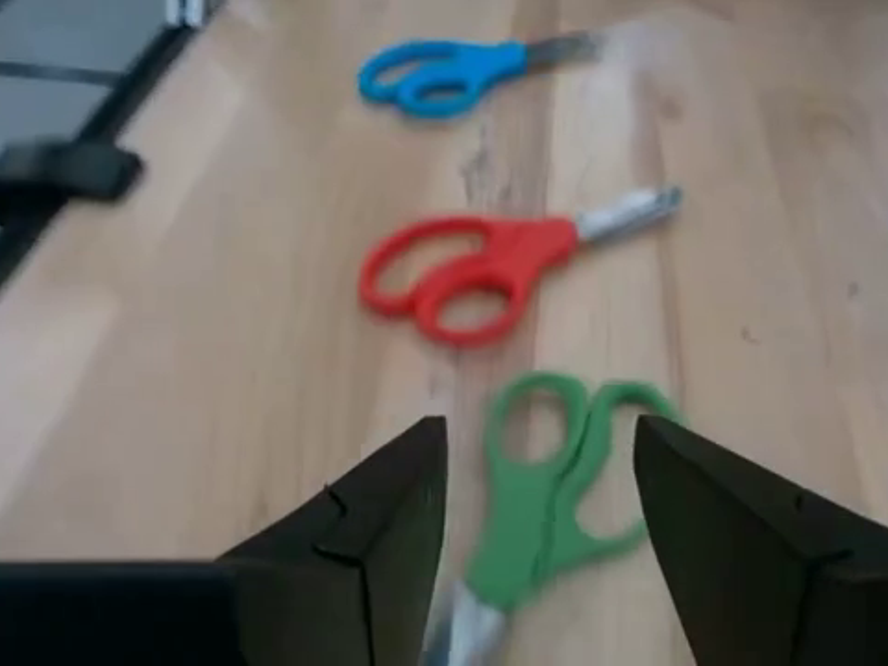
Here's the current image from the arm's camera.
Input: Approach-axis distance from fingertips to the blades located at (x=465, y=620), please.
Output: That'd be 0.2 in.
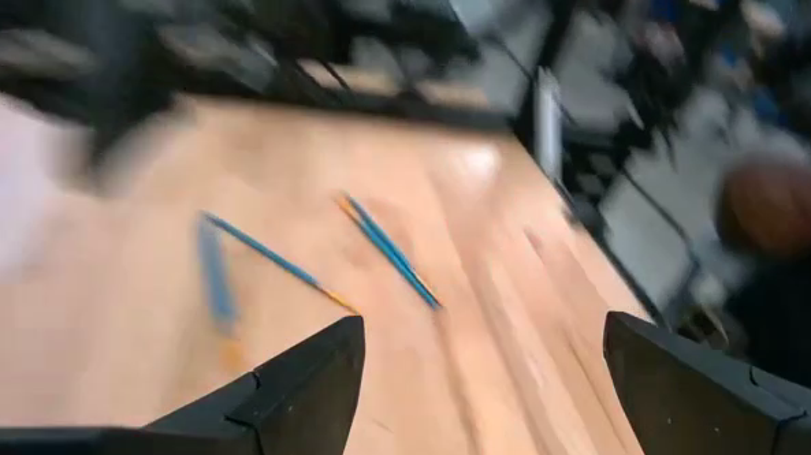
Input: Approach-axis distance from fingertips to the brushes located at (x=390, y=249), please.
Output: That'd be 12.0 in.
